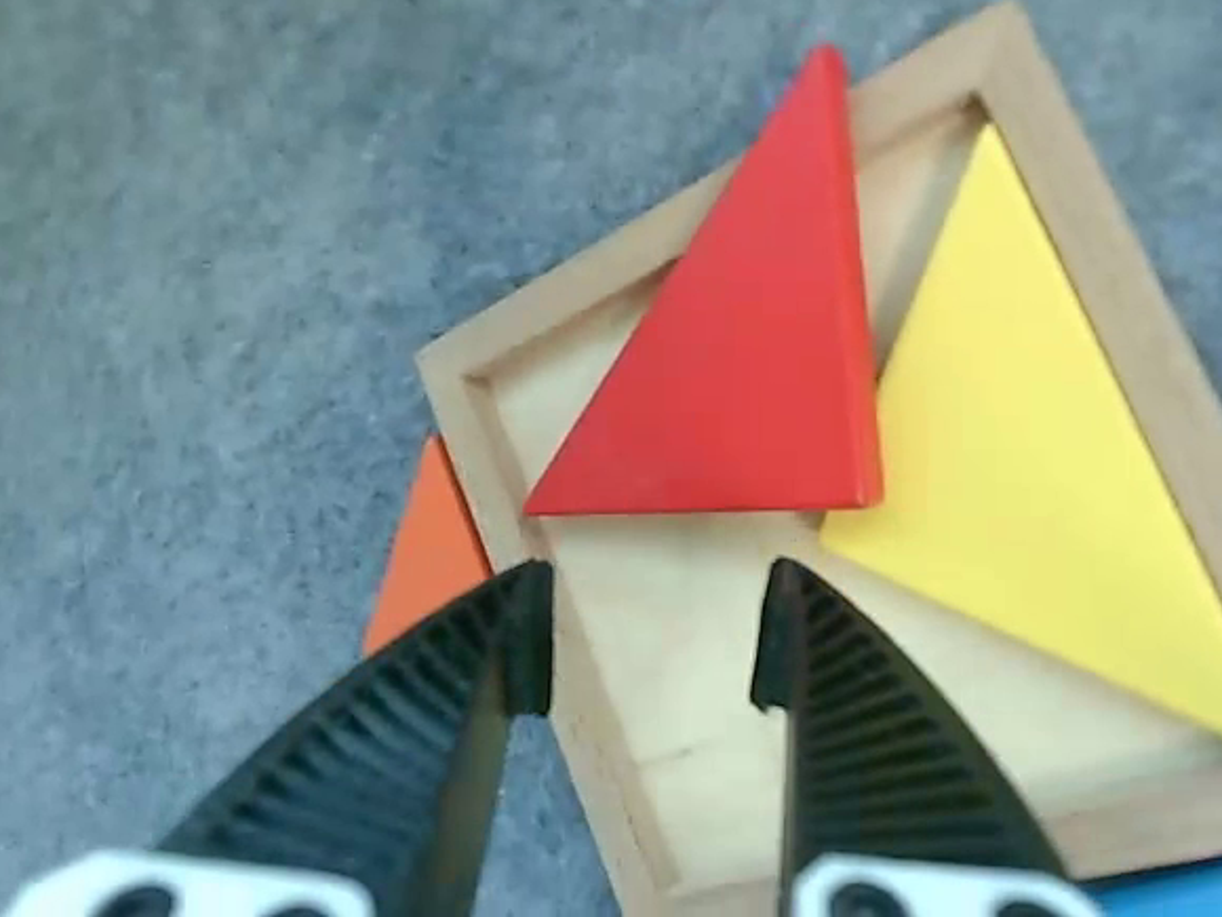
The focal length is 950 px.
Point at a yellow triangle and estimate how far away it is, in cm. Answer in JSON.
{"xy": [1033, 475], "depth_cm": 14.2}
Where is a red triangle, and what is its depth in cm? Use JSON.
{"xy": [736, 367], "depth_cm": 15.1}
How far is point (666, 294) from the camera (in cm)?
15.8
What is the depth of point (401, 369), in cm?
20.3
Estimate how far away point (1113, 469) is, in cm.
13.7
